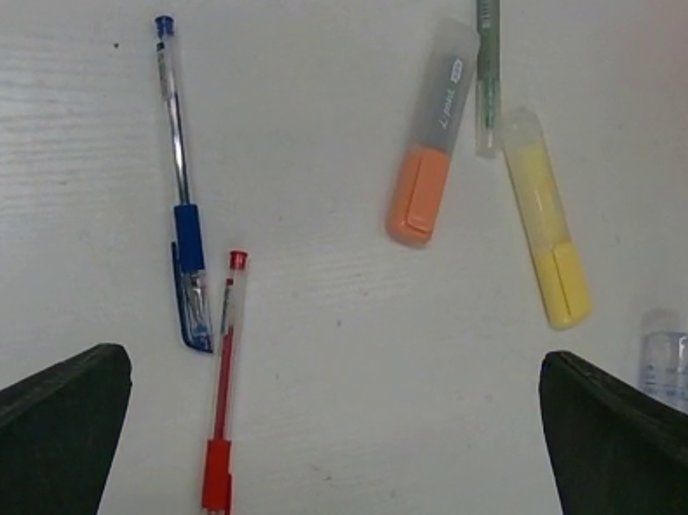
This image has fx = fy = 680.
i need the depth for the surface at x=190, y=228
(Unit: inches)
Looks like 11.7 inches.
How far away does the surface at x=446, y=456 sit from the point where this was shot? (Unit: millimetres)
341 millimetres, roughly.
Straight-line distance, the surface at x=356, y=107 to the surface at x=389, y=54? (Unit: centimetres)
Best guess: 3.5 centimetres.
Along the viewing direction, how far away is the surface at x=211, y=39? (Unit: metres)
0.315 metres, roughly.
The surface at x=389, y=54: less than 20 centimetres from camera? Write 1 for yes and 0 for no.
0
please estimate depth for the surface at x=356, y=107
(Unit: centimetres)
That's 33.9 centimetres.
